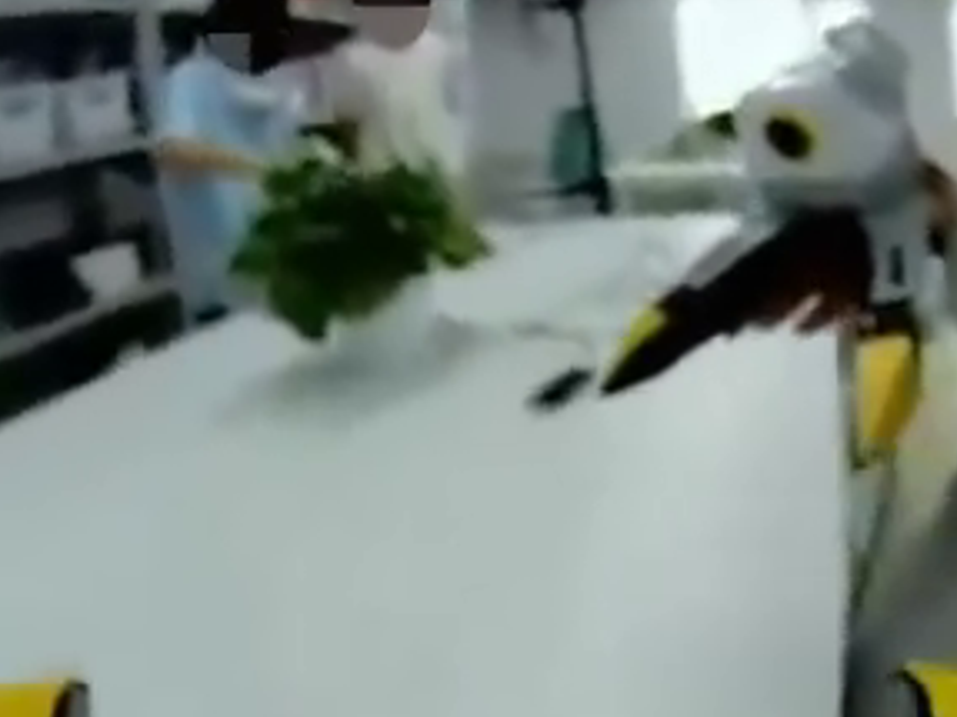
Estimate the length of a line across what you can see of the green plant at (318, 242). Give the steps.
Actual size ≈ 30.2 cm
Edge pixels: (241, 282), (439, 180)
Apparent size = √((439 - 241)² + (282 - 180)²) = 223 px
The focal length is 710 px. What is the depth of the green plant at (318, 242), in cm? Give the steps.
Distance = focal length · actual size / apparent size = 710 · 30.2 / 223 = 96.2 cm
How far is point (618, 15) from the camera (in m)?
4.625
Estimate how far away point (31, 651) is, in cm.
45.7
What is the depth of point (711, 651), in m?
0.406
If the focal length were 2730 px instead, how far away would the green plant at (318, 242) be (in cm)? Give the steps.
Distance = focal length · actual size / apparent size = 2730 · 30.2 / 223 = 369.7 cm
